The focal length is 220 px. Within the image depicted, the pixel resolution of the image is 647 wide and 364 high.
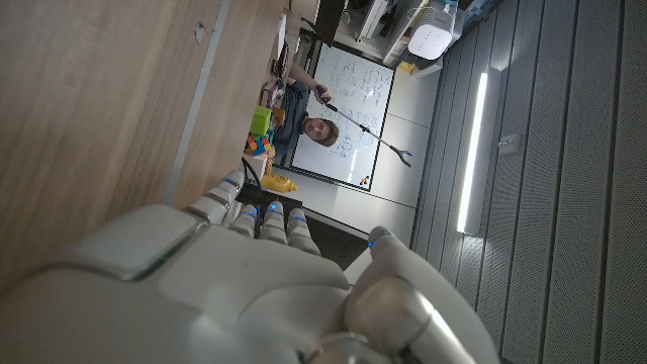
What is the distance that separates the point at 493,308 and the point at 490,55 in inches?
73.05

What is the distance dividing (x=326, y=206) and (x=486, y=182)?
1.328 meters

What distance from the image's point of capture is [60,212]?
0.121 m

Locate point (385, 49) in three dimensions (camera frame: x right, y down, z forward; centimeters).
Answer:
(65.5, -125.8, 220.3)

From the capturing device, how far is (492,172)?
64.37 inches

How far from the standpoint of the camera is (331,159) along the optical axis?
202.1 centimetres

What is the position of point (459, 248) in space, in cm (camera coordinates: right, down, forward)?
(109.7, 44.0, 175.1)

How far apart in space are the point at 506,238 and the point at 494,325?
49.8cm

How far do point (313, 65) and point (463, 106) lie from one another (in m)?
1.432

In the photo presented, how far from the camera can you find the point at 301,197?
2.205 meters

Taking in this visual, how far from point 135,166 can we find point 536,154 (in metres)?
1.925

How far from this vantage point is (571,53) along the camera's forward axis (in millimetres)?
1328

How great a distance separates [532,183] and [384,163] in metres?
1.178

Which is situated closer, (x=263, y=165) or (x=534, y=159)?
(x=263, y=165)

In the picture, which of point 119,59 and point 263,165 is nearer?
point 119,59

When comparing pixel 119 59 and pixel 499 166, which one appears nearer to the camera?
pixel 119 59

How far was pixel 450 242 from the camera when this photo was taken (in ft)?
6.086

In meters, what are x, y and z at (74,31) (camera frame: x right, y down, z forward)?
(-0.116, -0.068, 0.106)

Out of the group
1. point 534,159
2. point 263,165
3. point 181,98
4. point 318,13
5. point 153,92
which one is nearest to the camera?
point 153,92

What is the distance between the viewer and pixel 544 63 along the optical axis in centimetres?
146.3

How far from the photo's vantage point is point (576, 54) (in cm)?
129.8

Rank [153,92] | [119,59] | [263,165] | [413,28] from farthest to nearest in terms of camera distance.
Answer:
[413,28] > [263,165] > [153,92] > [119,59]

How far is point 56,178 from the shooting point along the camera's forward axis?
115mm
